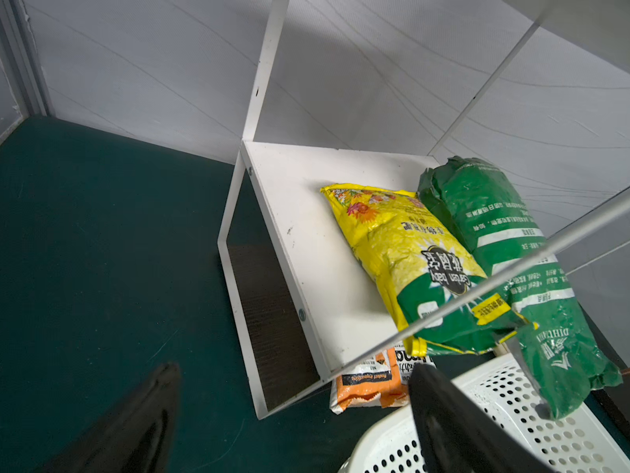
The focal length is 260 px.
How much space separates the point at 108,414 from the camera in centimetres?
6.7

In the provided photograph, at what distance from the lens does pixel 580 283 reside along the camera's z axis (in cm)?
70.9

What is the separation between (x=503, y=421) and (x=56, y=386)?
0.524m

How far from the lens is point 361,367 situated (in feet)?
0.870

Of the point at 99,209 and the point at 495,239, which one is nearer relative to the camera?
the point at 495,239

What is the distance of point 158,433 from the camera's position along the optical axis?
0.268 feet

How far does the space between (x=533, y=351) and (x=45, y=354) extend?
1.326ft

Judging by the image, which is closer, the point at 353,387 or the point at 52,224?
the point at 353,387

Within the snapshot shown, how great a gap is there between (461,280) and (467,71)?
398 millimetres

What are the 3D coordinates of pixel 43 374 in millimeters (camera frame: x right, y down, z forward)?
(-243, 115, 220)

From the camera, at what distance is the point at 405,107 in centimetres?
47.2

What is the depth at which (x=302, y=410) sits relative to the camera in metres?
0.294

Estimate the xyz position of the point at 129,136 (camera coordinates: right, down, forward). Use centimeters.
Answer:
(-33.0, -16.6, 43.9)

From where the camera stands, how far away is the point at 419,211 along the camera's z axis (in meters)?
0.223

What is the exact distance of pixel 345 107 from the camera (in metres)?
0.458

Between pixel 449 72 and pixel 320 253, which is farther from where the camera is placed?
pixel 449 72

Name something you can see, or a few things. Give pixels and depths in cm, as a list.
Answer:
- shelf (289, 184): 23.3 cm

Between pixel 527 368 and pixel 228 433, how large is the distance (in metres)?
0.253
